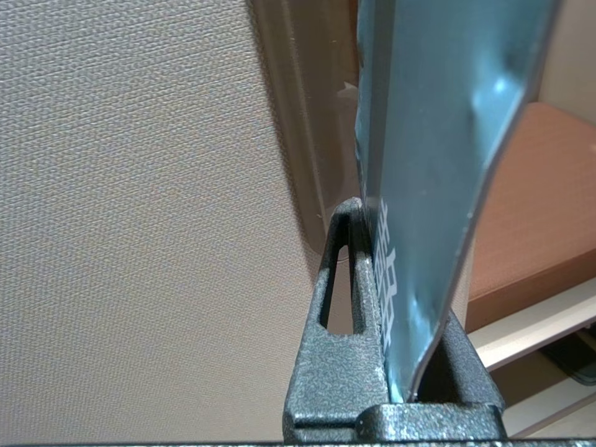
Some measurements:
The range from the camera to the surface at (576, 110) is 82 cm.
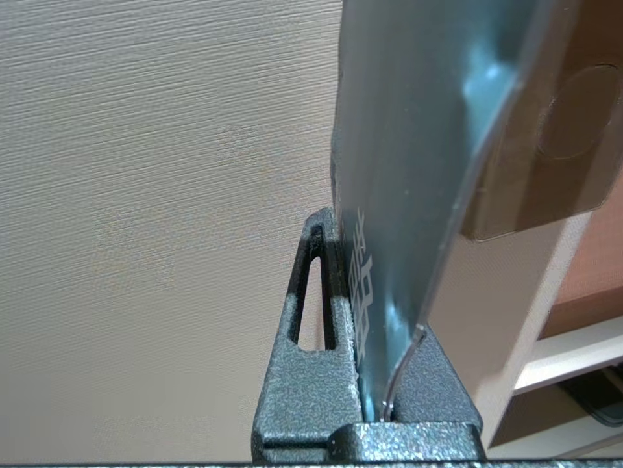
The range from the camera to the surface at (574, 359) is 59 cm.
